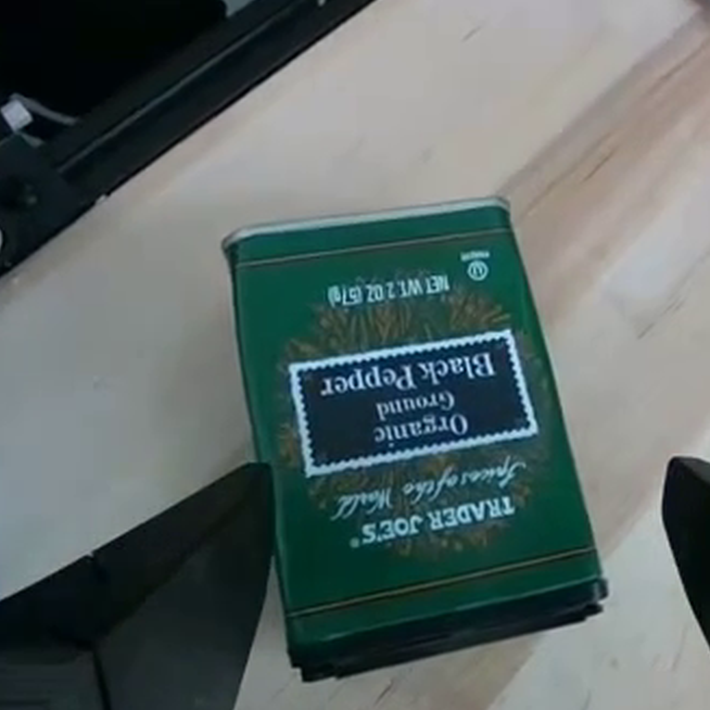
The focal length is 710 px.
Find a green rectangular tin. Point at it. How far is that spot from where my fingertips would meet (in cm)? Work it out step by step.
Where the fingertips would meet: pixel (489, 503), depth ≈ 10.9 cm
Green rectangular tin: pixel (435, 550), depth ≈ 12.3 cm
Forward = object depth − fingertip depth = 12.3 − 10.9 = 1.4 cm
Right of the fingertips ≈ -0.8 cm
Down from the fingertips ≈ 1.1 cm
Total distance = √(forward² + right² + down²) = √(1.4² + (-0.8)² + 1.1²) = 2.0 cm
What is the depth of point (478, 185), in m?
0.18
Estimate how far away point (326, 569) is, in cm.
12.0
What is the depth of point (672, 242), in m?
0.18
